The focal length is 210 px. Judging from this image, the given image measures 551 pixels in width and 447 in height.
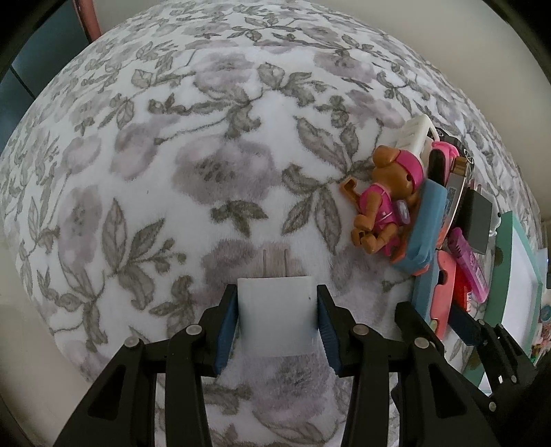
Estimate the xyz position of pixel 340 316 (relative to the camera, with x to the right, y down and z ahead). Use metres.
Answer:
(0.029, 0.036, 0.087)

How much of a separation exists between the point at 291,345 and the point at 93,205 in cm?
19.0

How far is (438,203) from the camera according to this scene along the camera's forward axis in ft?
0.421

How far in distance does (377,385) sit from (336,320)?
38 millimetres

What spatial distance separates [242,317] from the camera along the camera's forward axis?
9.9 cm

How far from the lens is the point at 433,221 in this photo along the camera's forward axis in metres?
0.126

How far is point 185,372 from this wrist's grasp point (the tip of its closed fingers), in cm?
8.3

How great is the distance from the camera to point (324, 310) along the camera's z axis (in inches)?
3.65

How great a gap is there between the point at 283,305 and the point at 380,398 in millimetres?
64

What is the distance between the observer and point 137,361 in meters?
0.054

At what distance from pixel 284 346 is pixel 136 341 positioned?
0.069 meters

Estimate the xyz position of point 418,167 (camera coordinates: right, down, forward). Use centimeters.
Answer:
(11.4, -5.4, 13.2)

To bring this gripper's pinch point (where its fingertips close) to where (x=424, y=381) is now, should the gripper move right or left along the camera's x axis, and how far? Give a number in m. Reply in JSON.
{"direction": "right", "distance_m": 0.049}

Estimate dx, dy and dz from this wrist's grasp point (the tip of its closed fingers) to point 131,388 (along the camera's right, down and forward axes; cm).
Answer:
(-4.5, 1.3, -8.9)

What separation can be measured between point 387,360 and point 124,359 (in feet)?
0.308

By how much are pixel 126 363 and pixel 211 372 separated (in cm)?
3.2

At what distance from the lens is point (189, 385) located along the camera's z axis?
0.048m

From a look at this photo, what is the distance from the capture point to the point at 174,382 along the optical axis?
0.048 meters

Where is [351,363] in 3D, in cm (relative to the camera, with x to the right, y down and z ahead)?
(2.7, 4.5, 6.1)

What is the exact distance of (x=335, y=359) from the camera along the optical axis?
68mm

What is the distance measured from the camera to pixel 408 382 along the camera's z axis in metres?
0.051
